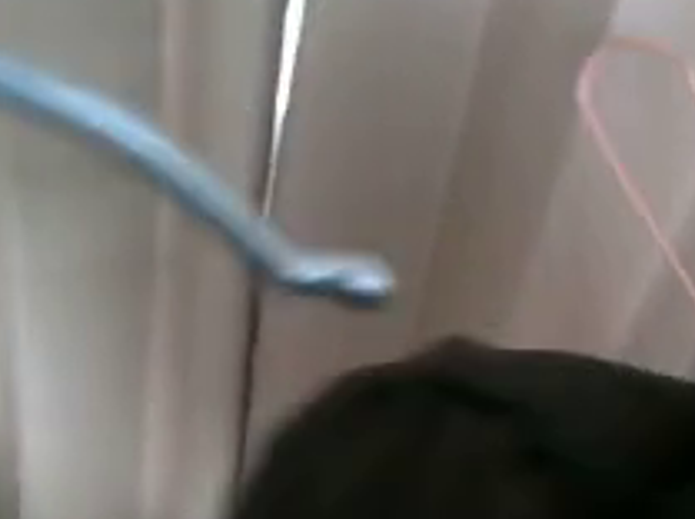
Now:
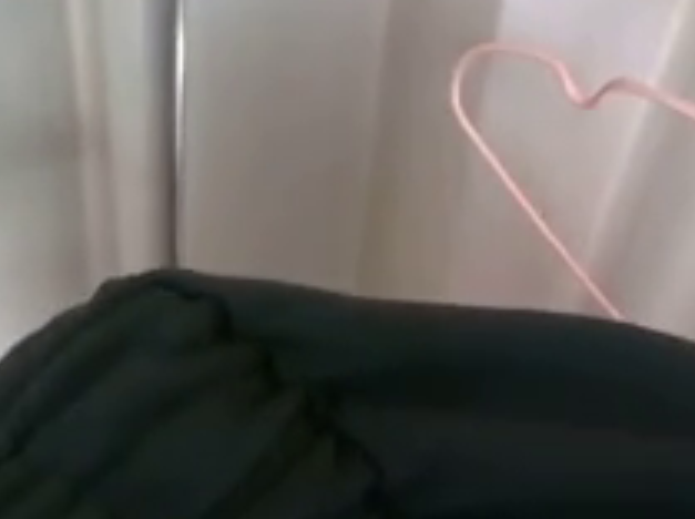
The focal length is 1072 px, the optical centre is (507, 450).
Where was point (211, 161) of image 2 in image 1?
[308, 130]
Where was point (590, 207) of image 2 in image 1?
[669, 197]
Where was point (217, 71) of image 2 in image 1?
[324, 43]
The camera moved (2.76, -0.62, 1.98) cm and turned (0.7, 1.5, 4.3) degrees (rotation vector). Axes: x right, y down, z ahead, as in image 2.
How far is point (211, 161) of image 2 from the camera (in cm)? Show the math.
Same point in image 1: (308, 130)
Lens distortion: small
Without the rotation = (308, 130) rotated by (-0.7, -1.5, -4.3) degrees = (257, 159)
Disparity in x = 257 - 211 = 46 px
Pixels from centre = 257 - 507 = -250 px
Depth = (focal length * move right - pixels from centre * move ahead) / disparity = (1072 * 2.76 - (-250) * 1.98) / 46 = (2958.72 - (-495)) / 46 = 3453.72 / 46 = 75.1 cm
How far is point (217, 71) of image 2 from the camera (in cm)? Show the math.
Same point in image 1: (324, 43)
Lens distortion: small
Without the rotation = (324, 43) rotated by (-0.7, -1.5, -4.3) degrees = (266, 72)
Disparity in x = 266 - 217 = 49 px
Pixels from centre = 266 - 507 = -241 px
Depth = (focal length * move right - pixels from centre * move ahead) / disparity = (1072 * 2.76 - (-241) * 1.98) / 49 = (2958.72 - (-477.18)) / 49 = 3435.9 / 49 = 70.1 cm
